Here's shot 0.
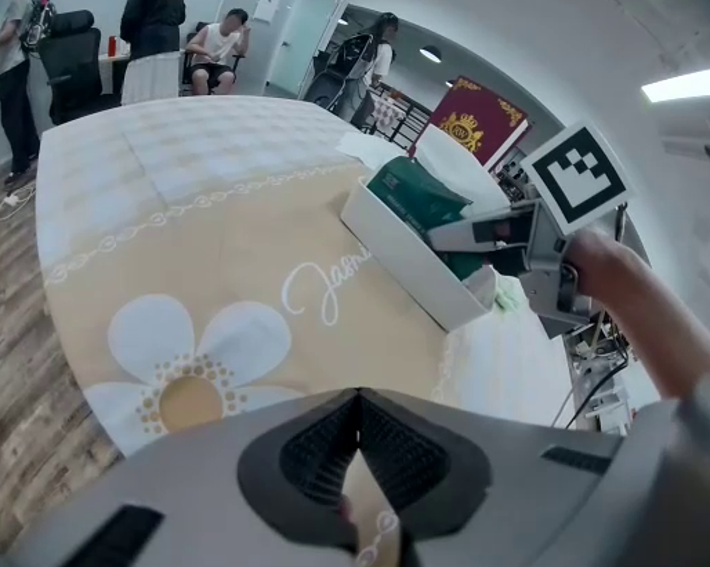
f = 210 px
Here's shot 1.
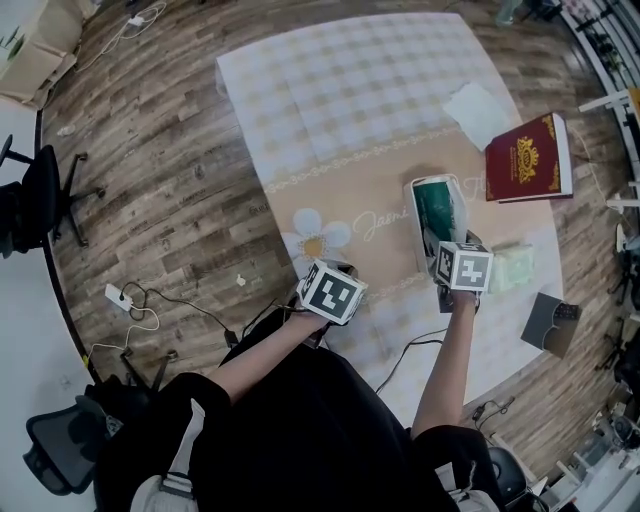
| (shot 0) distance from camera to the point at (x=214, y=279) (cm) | 15.2 |
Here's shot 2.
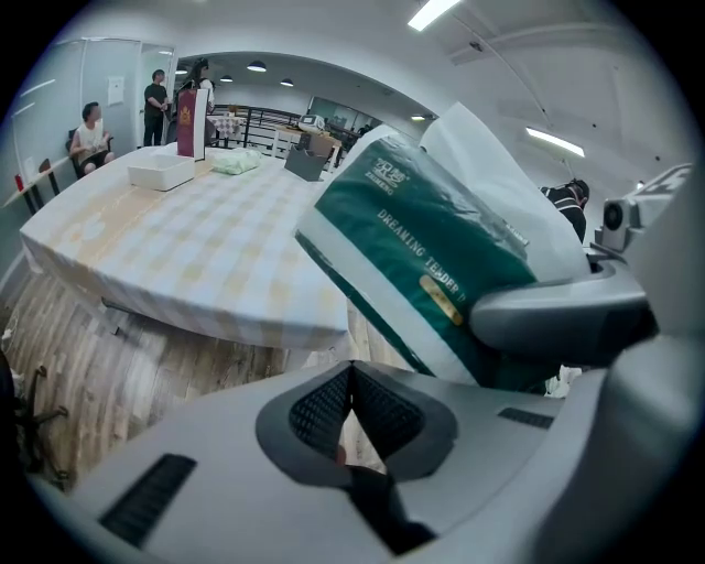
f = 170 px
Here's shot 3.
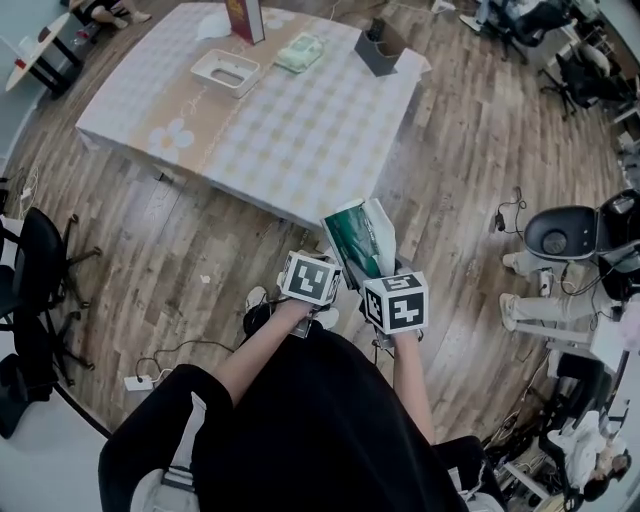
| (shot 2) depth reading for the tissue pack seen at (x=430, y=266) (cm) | 8.9 |
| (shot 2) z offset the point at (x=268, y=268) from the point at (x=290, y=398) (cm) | 20.6 |
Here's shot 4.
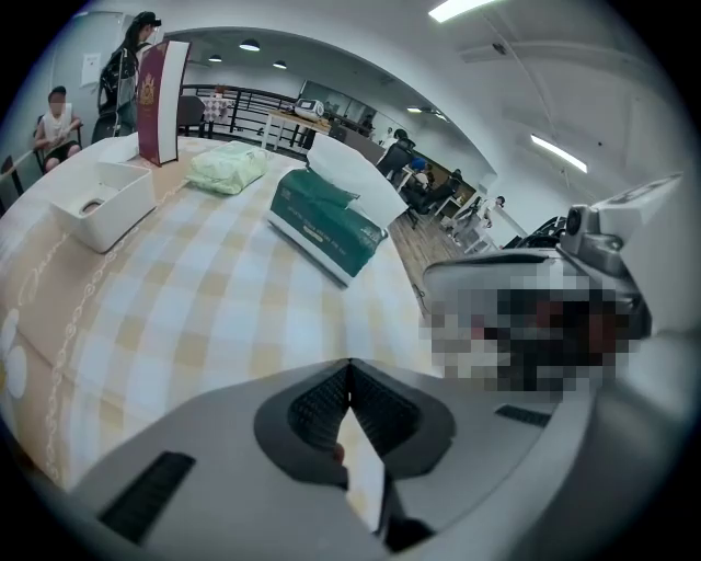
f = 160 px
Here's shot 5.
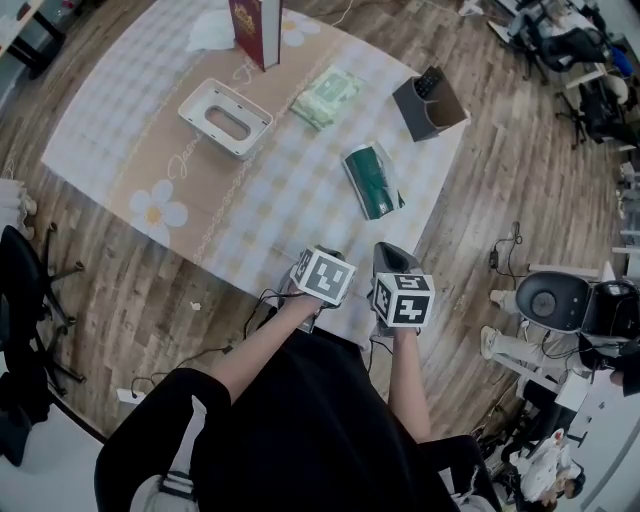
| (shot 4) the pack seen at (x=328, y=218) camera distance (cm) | 18.7 |
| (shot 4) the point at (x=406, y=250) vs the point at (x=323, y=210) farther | point at (x=406, y=250) |
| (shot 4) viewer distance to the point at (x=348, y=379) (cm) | 9.8 |
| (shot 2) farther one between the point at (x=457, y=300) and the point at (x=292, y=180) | point at (x=292, y=180) |
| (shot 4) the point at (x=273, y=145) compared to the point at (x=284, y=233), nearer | point at (x=284, y=233) |
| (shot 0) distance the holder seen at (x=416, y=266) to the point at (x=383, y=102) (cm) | 308.9 |
